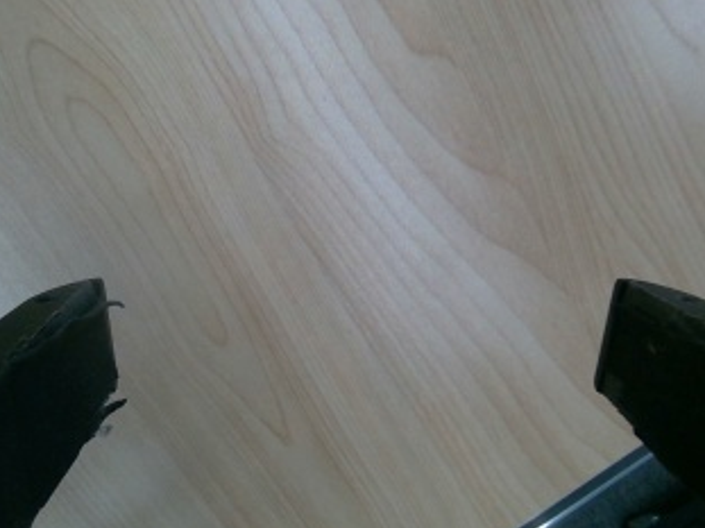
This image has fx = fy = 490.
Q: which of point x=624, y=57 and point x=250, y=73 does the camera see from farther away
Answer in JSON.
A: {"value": "point x=624, y=57"}
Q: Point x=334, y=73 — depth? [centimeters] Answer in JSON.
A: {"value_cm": 18.1}
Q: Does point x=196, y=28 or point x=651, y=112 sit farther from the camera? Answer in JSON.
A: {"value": "point x=651, y=112"}
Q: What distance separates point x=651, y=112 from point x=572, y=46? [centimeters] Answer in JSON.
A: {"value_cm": 4.5}
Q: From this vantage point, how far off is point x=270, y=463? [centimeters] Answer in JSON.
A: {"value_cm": 19.9}
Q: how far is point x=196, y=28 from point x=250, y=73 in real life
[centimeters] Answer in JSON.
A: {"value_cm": 2.4}
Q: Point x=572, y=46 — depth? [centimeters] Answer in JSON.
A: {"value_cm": 20.1}
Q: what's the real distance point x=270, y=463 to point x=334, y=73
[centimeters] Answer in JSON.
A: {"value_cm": 15.5}
